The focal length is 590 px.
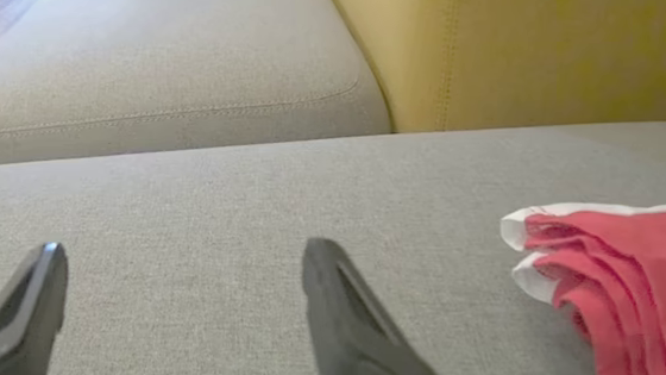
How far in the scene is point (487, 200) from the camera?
1.257 ft

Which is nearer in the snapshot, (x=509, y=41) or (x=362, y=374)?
(x=362, y=374)

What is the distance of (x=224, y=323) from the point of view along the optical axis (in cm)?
28.1

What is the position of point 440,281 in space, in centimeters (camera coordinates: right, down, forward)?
(5.2, 4.7, 31.5)

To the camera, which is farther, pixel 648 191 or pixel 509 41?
pixel 509 41

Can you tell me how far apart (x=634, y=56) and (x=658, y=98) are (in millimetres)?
55

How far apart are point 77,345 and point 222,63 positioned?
468 mm

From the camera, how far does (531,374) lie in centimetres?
26.9

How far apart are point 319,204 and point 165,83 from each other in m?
0.347

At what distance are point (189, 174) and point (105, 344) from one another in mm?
177

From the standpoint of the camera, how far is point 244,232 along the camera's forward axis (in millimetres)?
344

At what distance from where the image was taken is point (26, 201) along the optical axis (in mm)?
384

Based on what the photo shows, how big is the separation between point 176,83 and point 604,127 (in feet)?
1.325

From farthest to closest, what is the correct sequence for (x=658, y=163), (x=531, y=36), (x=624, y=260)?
1. (x=531, y=36)
2. (x=658, y=163)
3. (x=624, y=260)

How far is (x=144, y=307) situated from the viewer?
0.940 feet

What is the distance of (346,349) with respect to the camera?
8.5 cm

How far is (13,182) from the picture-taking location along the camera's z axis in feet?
1.371

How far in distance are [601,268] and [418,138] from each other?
0.807ft

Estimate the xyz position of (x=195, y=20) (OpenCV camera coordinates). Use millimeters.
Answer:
(-187, -231, 796)

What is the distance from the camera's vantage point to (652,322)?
0.725 feet

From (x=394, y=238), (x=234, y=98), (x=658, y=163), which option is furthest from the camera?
(x=234, y=98)

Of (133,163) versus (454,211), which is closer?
(454,211)

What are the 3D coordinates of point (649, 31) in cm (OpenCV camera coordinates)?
(26.8, -13.5, 59.4)
